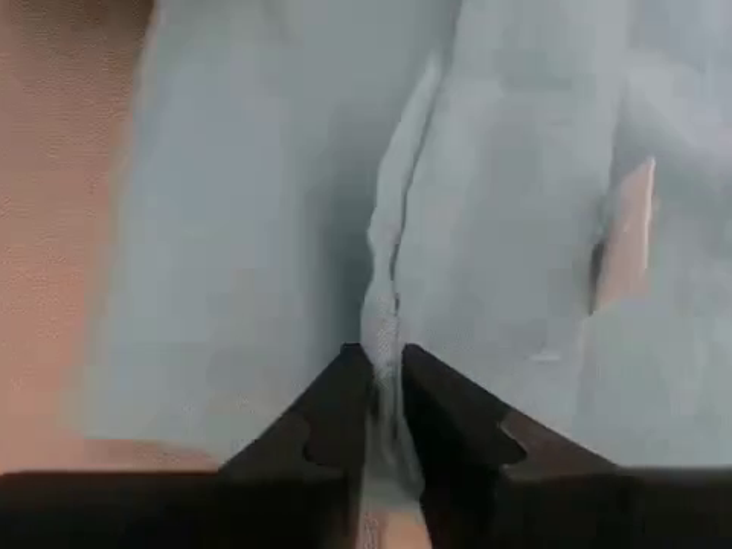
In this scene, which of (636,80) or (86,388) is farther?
(636,80)

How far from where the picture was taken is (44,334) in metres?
0.159

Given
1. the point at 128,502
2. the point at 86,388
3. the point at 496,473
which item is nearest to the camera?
the point at 128,502

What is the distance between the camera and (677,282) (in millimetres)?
164

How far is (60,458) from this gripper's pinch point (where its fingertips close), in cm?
11.5

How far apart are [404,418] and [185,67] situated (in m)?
0.151

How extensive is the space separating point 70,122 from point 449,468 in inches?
7.23

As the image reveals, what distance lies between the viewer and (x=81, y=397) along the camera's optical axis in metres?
0.154

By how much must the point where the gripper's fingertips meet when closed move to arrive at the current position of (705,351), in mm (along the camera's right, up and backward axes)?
(102, -5, -51)

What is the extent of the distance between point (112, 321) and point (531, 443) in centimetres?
14.0

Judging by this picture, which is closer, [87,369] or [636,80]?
[87,369]

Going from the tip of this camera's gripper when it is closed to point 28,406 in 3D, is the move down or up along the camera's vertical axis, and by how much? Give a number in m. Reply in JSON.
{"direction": "down", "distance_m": 0.024}

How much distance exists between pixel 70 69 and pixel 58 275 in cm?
8.3

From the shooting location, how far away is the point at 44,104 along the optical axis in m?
0.181

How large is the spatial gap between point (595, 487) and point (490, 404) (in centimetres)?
3.5

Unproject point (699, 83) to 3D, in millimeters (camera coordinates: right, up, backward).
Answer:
(117, 68, -183)

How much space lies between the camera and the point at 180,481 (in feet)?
0.110

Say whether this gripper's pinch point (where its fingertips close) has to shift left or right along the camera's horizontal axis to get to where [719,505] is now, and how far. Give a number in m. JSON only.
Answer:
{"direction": "right", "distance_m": 0.022}

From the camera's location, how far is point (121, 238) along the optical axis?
0.164 m

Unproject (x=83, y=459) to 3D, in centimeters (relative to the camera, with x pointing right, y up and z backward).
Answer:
(-9.0, -5.9, -15.0)

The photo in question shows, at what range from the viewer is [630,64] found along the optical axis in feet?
0.585

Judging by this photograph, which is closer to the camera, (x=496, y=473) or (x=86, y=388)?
(x=496, y=473)

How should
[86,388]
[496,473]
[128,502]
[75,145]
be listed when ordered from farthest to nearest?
1. [75,145]
2. [86,388]
3. [496,473]
4. [128,502]

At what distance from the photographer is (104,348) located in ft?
0.511

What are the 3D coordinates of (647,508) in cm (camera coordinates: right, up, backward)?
(2.0, -1.7, -3.7)

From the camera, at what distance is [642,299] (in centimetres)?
16.1

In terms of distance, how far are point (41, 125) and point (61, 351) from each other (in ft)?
0.286
